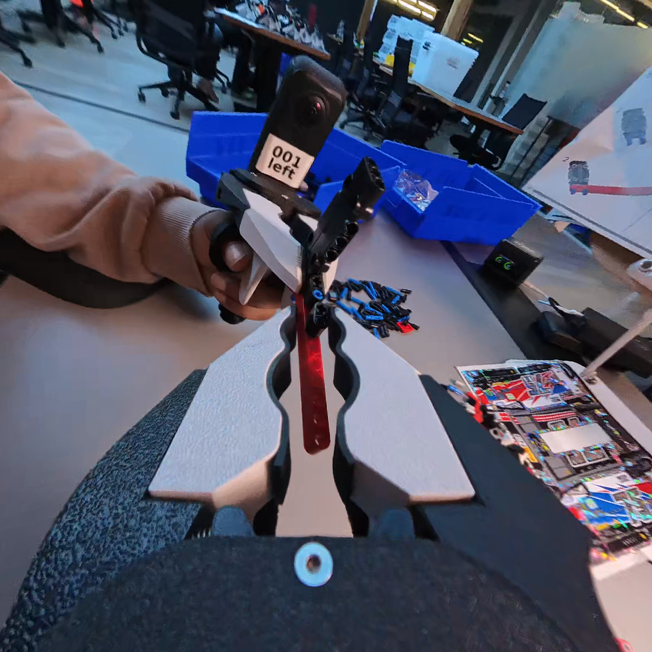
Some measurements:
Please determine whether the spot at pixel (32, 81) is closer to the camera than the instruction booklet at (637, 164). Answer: Nope.
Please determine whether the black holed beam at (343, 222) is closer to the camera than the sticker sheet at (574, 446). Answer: Yep.
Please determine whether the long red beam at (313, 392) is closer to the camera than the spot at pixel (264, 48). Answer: Yep.
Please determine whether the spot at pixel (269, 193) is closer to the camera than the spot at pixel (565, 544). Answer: Nope.
